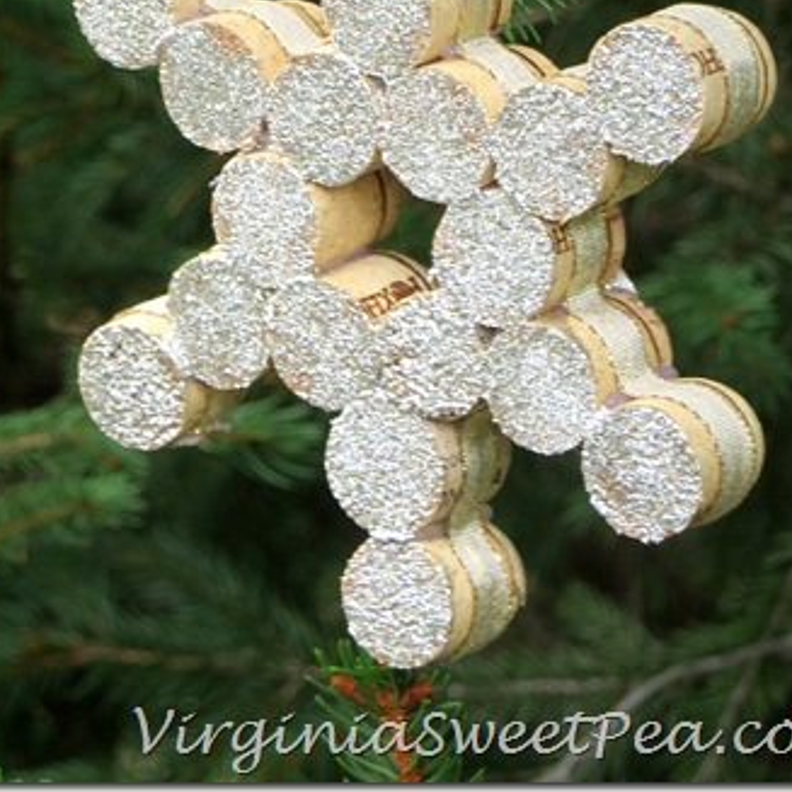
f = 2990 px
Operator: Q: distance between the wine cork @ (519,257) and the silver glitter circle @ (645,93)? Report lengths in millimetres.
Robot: 37 millimetres.
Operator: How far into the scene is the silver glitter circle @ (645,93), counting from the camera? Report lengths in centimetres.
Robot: 49.5 centimetres.
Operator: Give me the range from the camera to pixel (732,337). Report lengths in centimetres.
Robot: 67.6 centimetres.
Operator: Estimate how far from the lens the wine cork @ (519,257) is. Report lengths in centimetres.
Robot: 50.9 centimetres.
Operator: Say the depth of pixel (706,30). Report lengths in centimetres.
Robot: 49.9 centimetres.
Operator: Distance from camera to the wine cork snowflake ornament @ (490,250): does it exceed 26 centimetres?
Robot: Yes.
